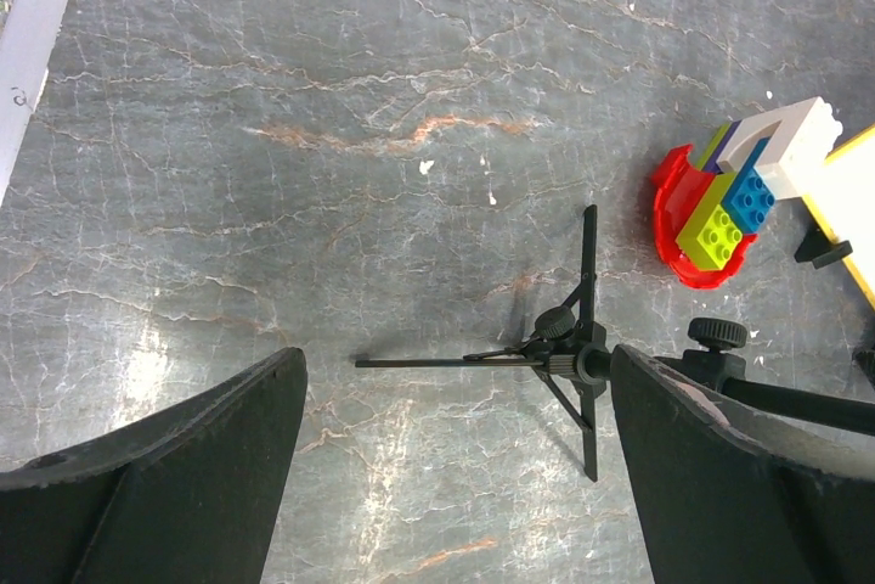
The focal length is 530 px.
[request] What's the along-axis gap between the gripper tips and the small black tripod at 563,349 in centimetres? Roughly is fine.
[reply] about 7 cm
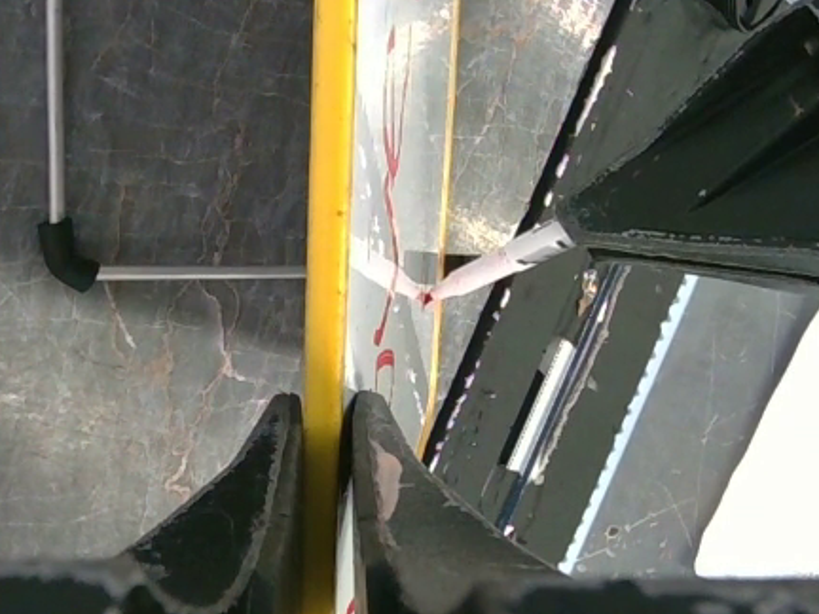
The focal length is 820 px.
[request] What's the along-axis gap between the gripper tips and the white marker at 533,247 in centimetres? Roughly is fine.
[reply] about 9 cm
